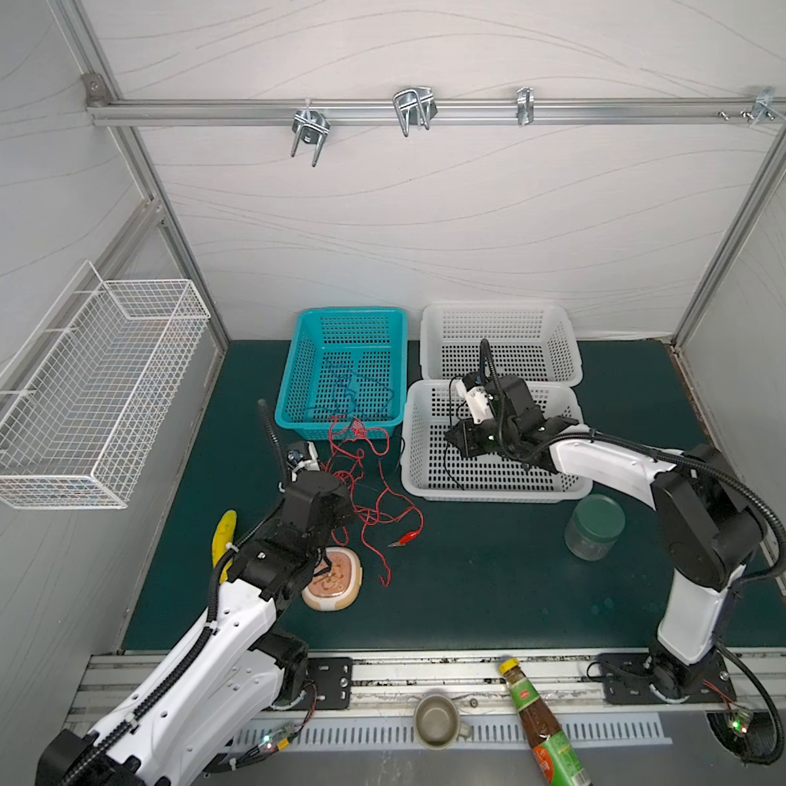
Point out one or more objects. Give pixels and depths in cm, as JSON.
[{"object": "clear jar green lid", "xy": [595, 526], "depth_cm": 81.5}, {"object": "blue cable in basket", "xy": [361, 392], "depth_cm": 113.4}]
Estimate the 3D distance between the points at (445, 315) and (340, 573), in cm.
65.1
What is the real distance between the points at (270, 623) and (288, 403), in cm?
53.5
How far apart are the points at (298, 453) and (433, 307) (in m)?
0.579
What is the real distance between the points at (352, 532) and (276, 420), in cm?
29.8
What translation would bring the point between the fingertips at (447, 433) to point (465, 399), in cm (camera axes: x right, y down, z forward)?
3.0, -6.9, -6.9
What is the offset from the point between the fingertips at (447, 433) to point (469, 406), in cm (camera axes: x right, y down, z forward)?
3.7, -5.7, -7.8
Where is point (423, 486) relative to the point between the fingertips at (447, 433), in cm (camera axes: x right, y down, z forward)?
-4.8, 10.9, 3.6
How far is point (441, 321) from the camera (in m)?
1.203
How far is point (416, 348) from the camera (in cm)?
109.0
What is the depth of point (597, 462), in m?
0.617
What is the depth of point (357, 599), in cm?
82.5
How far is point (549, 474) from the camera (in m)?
0.702
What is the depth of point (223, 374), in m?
1.182
